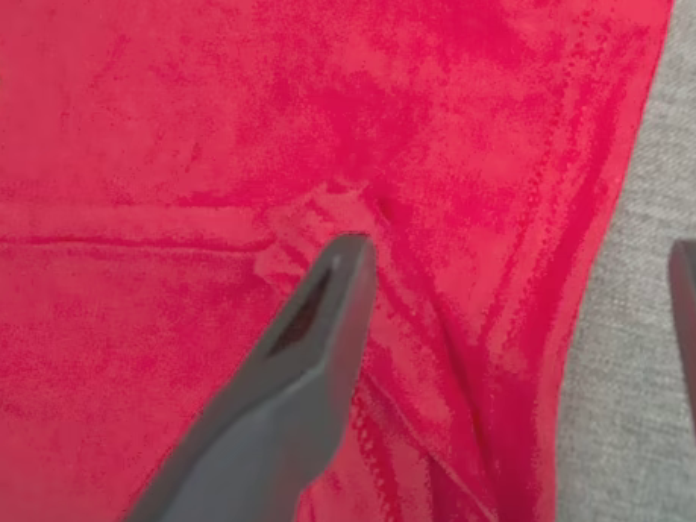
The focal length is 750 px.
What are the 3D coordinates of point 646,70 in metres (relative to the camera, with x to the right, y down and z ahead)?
(0.060, -0.038, 0.140)

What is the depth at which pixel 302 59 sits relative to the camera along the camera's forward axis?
0.528 ft

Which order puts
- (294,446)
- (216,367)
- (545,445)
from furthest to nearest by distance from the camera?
(216,367), (545,445), (294,446)

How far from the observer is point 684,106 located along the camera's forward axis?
0.461ft

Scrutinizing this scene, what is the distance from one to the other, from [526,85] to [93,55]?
0.097 meters

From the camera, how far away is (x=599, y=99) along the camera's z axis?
0.141m

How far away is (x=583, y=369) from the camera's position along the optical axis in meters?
0.139

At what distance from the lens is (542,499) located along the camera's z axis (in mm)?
132

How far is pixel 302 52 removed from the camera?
0.161m

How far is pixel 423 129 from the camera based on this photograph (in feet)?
0.493

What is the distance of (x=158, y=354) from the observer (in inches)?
6.32

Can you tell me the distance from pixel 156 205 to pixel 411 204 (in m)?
0.054

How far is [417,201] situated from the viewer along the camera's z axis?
148mm

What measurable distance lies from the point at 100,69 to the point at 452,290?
0.094m

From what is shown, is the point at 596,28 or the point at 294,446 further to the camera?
the point at 596,28

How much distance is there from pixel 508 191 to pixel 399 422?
48 mm

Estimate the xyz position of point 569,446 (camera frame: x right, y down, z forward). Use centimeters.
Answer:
(4.1, 3.5, 13.8)

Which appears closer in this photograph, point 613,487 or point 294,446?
point 294,446

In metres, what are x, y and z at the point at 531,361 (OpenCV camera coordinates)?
(0.033, 0.019, 0.134)

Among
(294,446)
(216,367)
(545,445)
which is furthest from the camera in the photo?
(216,367)

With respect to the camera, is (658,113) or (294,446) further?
(658,113)

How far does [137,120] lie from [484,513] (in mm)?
108
